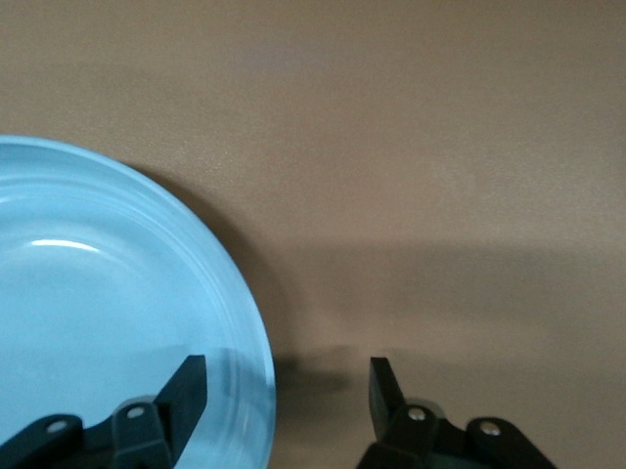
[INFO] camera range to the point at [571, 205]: 6 in.
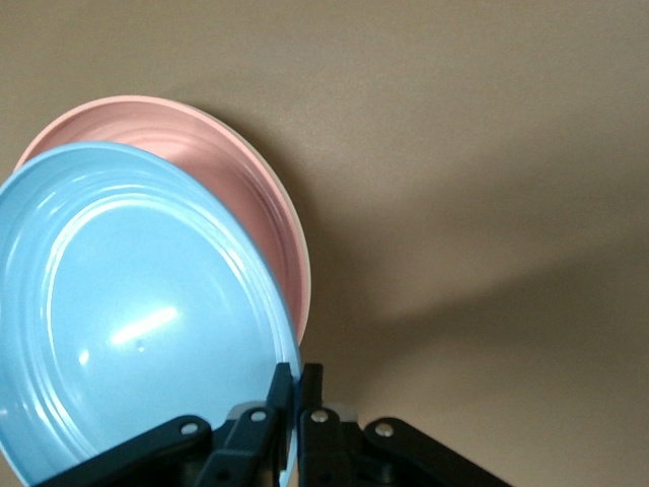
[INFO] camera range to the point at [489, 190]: 8 in.
